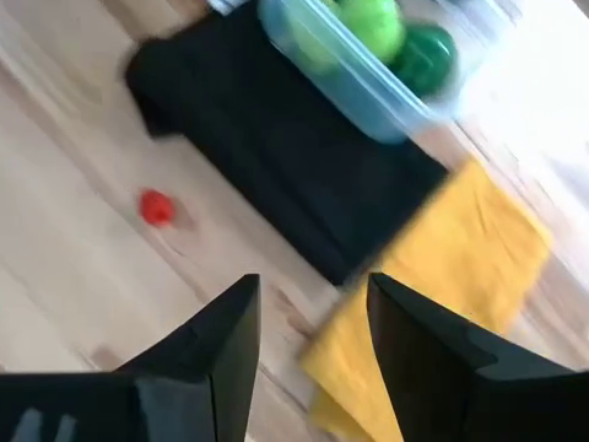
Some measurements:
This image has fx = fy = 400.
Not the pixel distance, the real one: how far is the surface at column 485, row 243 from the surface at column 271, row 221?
About 187 mm.

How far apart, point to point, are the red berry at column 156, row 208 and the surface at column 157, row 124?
Close to 67 mm.

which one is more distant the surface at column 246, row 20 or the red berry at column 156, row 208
The surface at column 246, row 20 is farther.

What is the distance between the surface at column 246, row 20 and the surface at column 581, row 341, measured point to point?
I get 407 mm.

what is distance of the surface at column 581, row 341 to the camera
The surface at column 581, row 341 sits about 364 mm away.

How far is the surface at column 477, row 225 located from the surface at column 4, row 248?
The distance is about 370 mm.

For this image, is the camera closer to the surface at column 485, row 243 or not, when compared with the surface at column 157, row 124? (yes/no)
No

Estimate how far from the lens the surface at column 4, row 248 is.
I'd estimate 271 mm.

